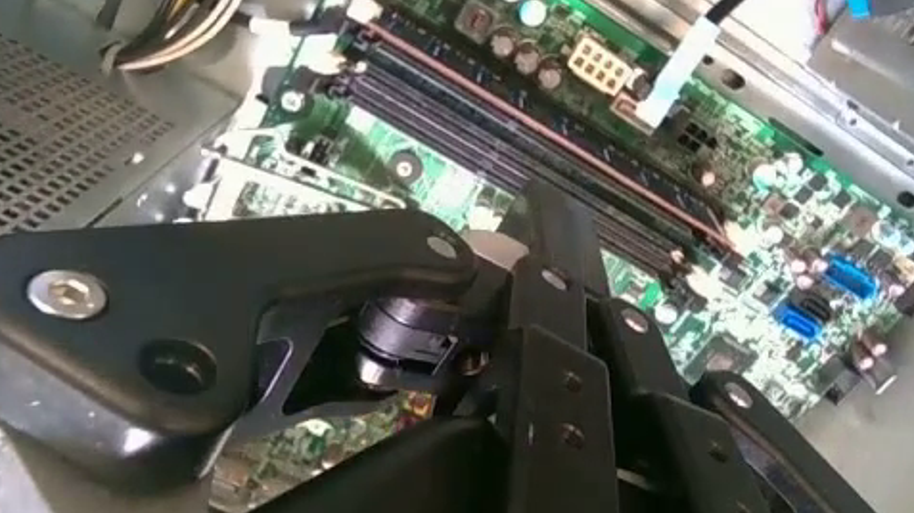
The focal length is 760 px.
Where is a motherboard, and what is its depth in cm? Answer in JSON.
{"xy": [470, 79], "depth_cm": 21.9}
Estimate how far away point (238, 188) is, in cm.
24.4
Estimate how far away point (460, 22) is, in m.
0.235
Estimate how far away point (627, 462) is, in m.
0.098
